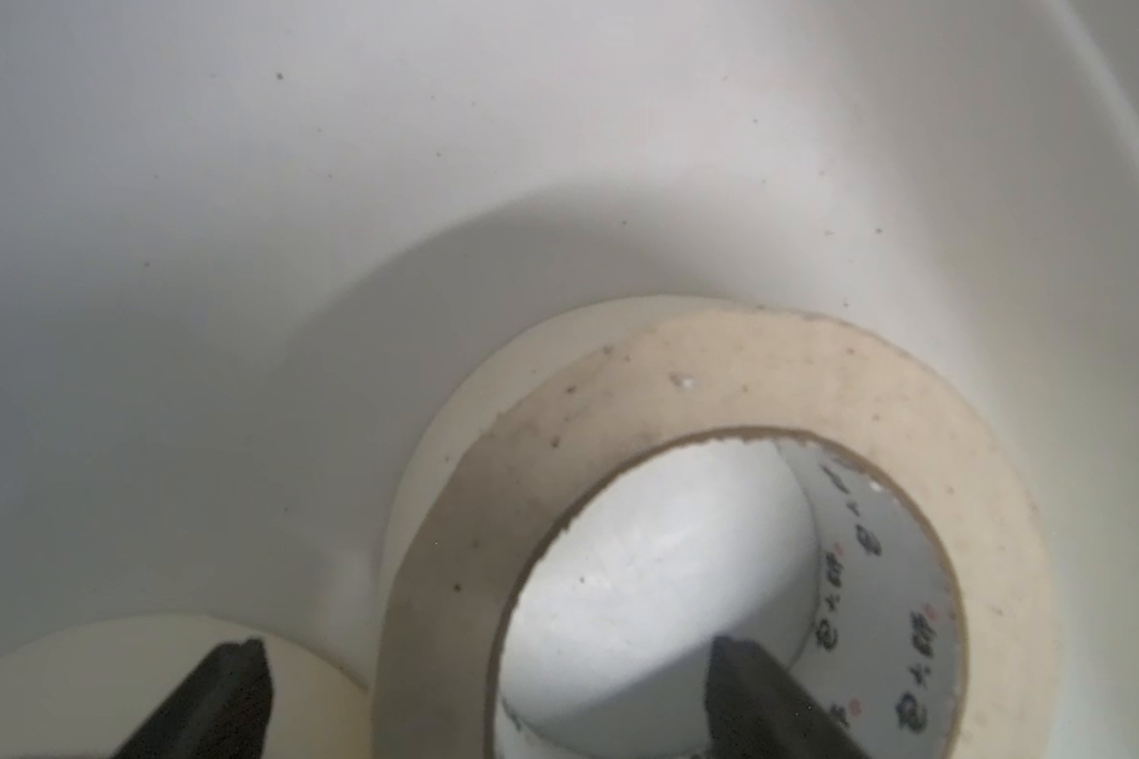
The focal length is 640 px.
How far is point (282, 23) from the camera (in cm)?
11.8
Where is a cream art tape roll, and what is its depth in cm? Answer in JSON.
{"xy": [694, 469], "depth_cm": 13.6}
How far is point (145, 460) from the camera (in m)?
0.123
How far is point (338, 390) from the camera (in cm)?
12.6
